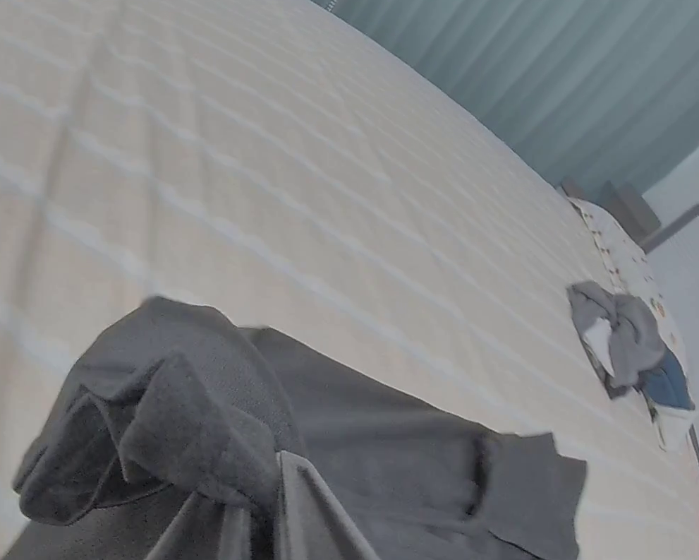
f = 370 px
Input: Which is nearer in depth, the point at <18, 143> or the point at <513, 219>?
(A) the point at <513, 219>
(B) the point at <18, 143>
Output: (B)
Input: Let me know the depth of the point at <570, 352>.
(A) 35.1 inches
(B) 14.0 inches
(C) 55.7 inches
(D) 22.1 inches
Output: (D)
Input: Which would the camera see as farther away: the point at <199, 193> or the point at <359, 299>?
(A) the point at <359, 299>
(B) the point at <199, 193>
Output: (A)
Input: What's the range from the camera to the point at <498, 97>?
(A) 252.2 inches
(B) 92.9 inches
(C) 56.4 inches
(D) 153.1 inches
Output: (C)
